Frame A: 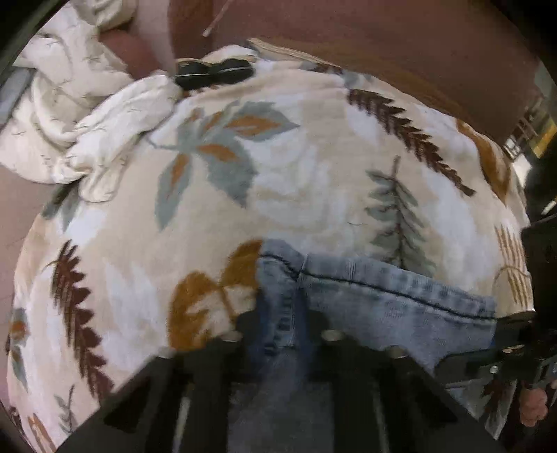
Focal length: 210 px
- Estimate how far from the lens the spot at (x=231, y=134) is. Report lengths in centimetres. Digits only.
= 18.6
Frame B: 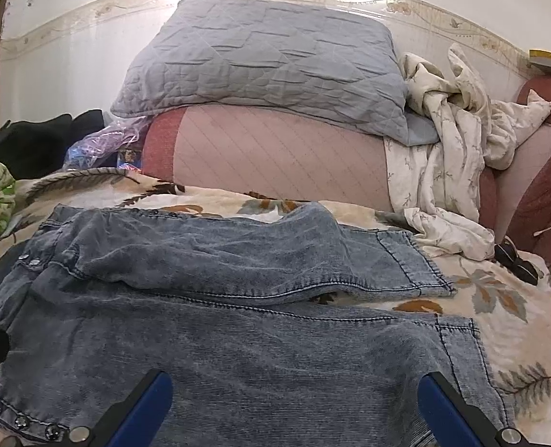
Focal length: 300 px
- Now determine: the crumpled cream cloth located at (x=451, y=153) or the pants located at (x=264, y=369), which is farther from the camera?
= crumpled cream cloth
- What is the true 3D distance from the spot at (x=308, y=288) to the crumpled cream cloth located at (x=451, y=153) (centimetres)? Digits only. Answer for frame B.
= 42.0
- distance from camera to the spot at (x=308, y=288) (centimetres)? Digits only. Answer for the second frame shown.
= 29.1
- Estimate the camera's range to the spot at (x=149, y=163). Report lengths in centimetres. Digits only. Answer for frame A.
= 17.5
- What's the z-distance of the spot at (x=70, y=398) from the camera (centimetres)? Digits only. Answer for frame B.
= 15.5
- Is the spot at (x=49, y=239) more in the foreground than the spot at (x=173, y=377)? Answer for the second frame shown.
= no
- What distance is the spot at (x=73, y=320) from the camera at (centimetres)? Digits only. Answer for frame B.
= 22.8
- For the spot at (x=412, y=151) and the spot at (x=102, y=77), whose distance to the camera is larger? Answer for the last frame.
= spot at (x=102, y=77)
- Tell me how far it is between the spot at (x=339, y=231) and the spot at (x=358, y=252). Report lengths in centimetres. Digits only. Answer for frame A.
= 2.0
